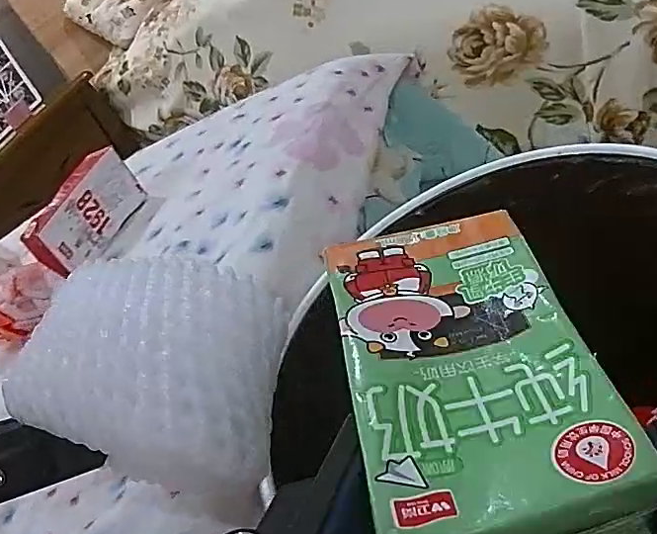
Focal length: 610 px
Q1. Report the depth value at the green milk carton near [485, 386]. Measure in inches. Roughly is fine. Use a full sentence.
A1. The camera is separated from the green milk carton near [485, 386] by 4 inches.

Q2. So how far away from us is the spot at pixel [530, 458] in this picture, in inches? Roughly is fine. Use a full sentence.
A2. The spot at pixel [530, 458] appears at a camera distance of 4 inches.

Q3. how far the spot at pixel [207, 351] from the green milk carton near [485, 386]
Measure in inches. Roughly is fine. Use a full sentence.
A3. Measured point to point, the spot at pixel [207, 351] and the green milk carton near [485, 386] are 3 inches apart.

Q4. What distance is the spot at pixel [112, 32] from the camera at, in inches? Roughly is fine. Use a full sentence.
A4. Relative to the camera, the spot at pixel [112, 32] sits at a depth of 62 inches.

Q5. Depth of the spot at pixel [413, 486] from the viewer, in inches? Roughly is fine. Use a full sentence.
A5. The scene depth at the spot at pixel [413, 486] is 4 inches.

Q6. farther from camera: the spot at pixel [579, 127] than the spot at pixel [5, 253]? Write 1 for yes and 0 for no.
A6. 1

Q7. camera to the spot at pixel [207, 351] distance pls
Measure in inches. Roughly is fine. Use a full sentence.
A7. In this image, the depth of the spot at pixel [207, 351] is roughly 6 inches.

Q8. i need the depth for the spot at pixel [187, 133]
Measure in inches. Roughly is fine. Use a full sentence.
A8. In this image, the depth of the spot at pixel [187, 133] is roughly 19 inches.

